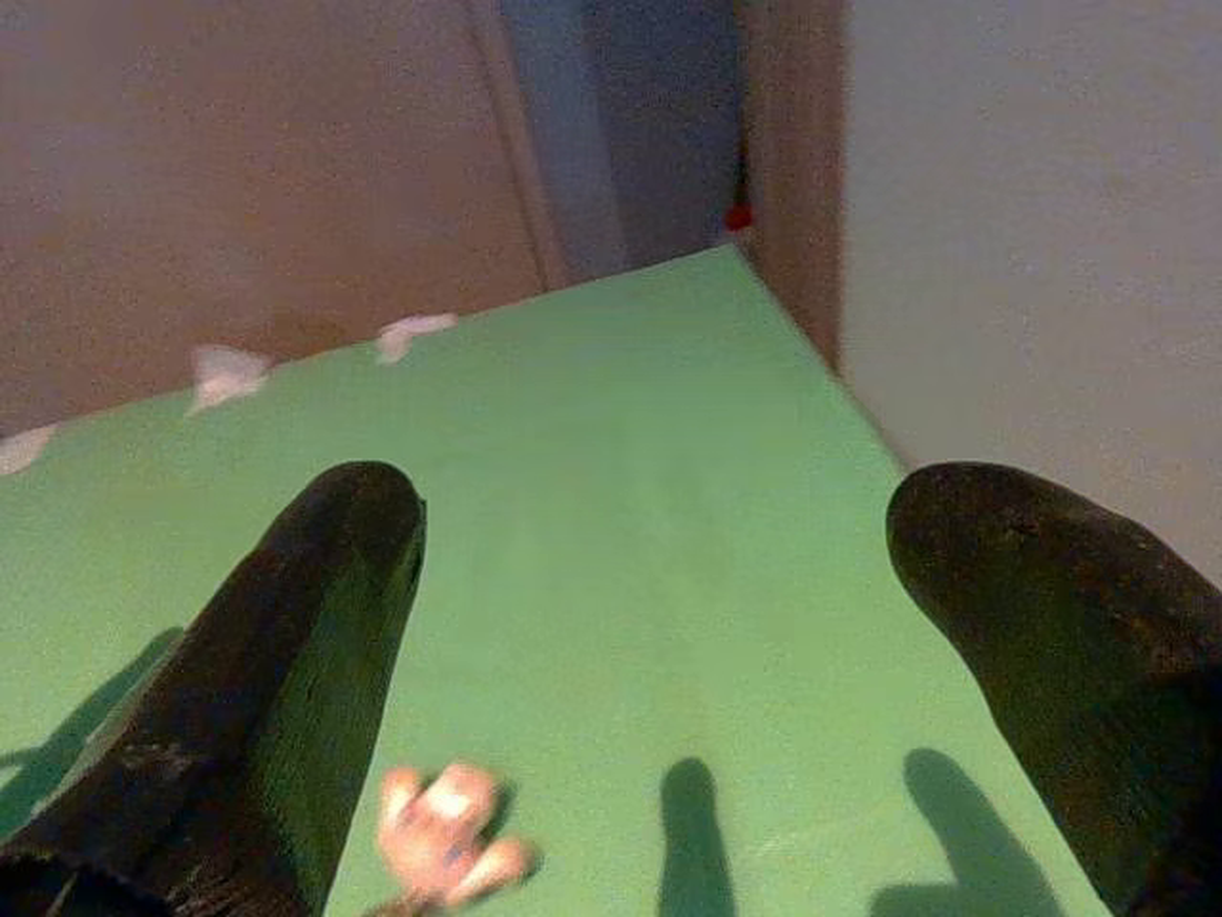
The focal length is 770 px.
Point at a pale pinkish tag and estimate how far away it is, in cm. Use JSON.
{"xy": [449, 833], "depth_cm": 22.2}
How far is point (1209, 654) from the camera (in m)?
0.060
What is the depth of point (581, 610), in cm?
28.1
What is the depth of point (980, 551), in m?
0.084
